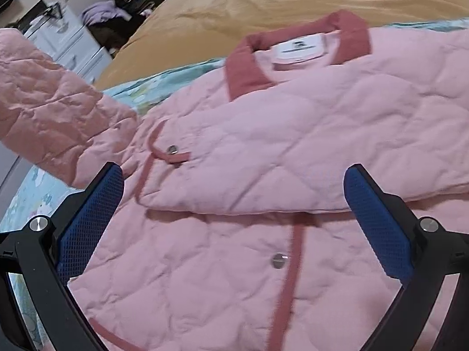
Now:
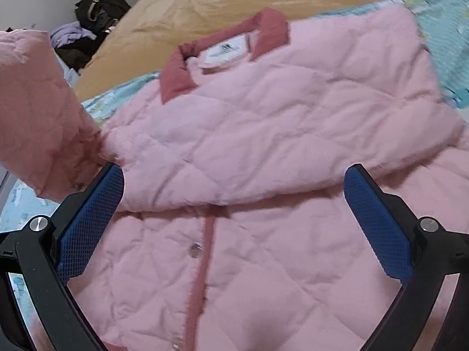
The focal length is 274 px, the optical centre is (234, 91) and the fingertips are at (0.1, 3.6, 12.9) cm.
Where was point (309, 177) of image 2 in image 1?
[414, 189]
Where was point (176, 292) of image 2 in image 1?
[258, 306]
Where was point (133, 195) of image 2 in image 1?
[206, 196]
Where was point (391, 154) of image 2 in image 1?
out of view
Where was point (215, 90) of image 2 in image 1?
[302, 89]
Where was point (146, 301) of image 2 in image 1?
[217, 315]
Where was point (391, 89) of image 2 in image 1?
out of view
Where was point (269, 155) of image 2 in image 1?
[371, 163]
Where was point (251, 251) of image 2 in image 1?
[349, 263]
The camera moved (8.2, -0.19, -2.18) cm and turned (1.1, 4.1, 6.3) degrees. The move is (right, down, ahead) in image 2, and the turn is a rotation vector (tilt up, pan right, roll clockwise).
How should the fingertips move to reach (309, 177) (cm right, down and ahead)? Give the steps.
Match in image 1: (414, 189)
Lens distortion: too large to triangulate
Depth by eye ≈ 20.0 cm
Right of the camera ≈ 5.8 cm
Down from the camera ≈ 6.7 cm
From the fingertips = (right, down, depth) - fingertips = (5.8, 6.7, 20.0) - (0.1, 3.6, 12.9) = (5.7, 3.1, 7.1) cm
Would the fingertips close on that exact spot? no
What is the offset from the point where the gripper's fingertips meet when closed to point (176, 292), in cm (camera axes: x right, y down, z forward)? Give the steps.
Match in image 1: (258, 306)
Lens distortion: too large to triangulate
Depth by eye ≈ 20.4 cm
Right of the camera ≈ -5.6 cm
Down from the camera ≈ 19.3 cm
From the fingertips = (right, down, depth) - fingertips = (-5.6, 19.3, 20.4) - (0.1, 3.6, 12.9) = (-5.7, 15.7, 7.5) cm
Would the fingertips close on that exact spot? no
